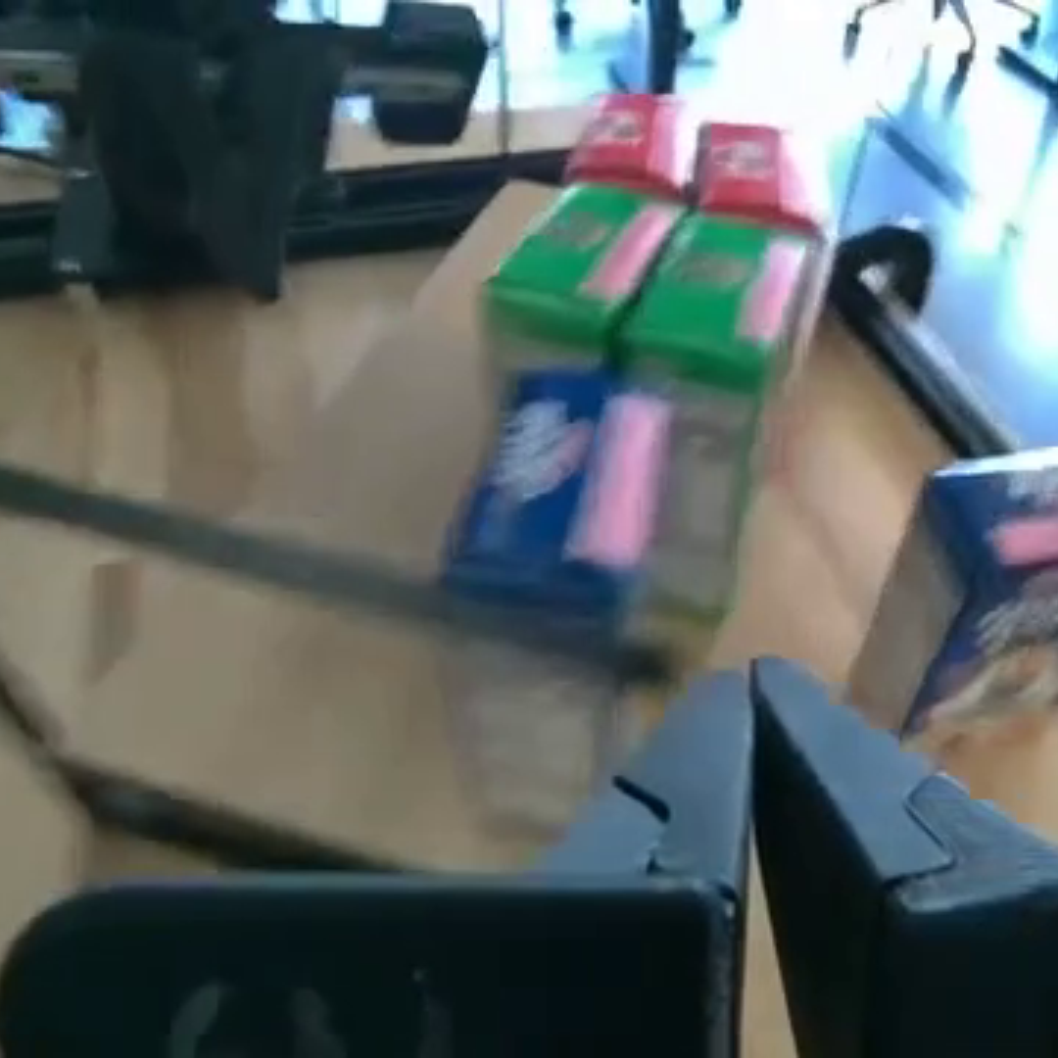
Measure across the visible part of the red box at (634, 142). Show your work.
Actual size ≈ 3.7 cm
Edge pixels: (583, 133), (685, 151)
Size in the image = sqrt((685 - 583)^2 + (151 - 133)^2) = 104 px
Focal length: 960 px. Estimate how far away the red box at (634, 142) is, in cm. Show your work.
Depth = focal length * actual size / size in the image = 960 * 3.7 / 104 = 34.2 cm
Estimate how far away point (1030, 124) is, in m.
2.922
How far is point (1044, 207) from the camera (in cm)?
256.2
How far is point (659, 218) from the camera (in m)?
0.310
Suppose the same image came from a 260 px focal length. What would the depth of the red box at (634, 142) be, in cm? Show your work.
Depth = focal length * actual size / size in the image = 260 * 3.7 / 104 = 9.2 cm
